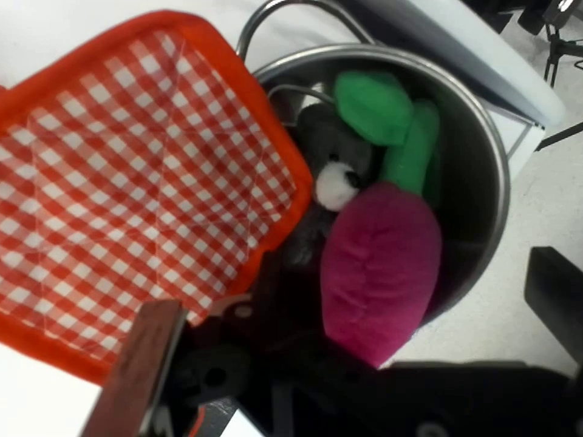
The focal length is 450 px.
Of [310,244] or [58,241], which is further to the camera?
[310,244]

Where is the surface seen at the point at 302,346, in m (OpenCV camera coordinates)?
(0.002, 0.027, 0.093)

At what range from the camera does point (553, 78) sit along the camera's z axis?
0.95 meters

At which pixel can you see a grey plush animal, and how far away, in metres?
(323, 141), 0.180 metres

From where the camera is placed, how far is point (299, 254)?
0.19m

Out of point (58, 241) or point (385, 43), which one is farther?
point (385, 43)

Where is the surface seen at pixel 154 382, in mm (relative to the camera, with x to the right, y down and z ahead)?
(-27, 32, 90)

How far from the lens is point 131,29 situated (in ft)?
0.37

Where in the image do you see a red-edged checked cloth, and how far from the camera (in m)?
[139, 182], 0.140 m

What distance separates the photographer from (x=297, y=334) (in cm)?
9.7

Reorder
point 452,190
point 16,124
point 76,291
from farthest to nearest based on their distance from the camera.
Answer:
point 452,190, point 76,291, point 16,124

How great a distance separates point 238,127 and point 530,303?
120 mm

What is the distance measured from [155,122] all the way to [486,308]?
1312mm

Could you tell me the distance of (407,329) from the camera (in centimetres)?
16.0

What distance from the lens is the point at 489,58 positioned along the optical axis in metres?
0.15

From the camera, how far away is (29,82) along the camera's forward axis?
0.11 m

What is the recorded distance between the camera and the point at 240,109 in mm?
142

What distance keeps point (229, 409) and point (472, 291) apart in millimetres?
1123
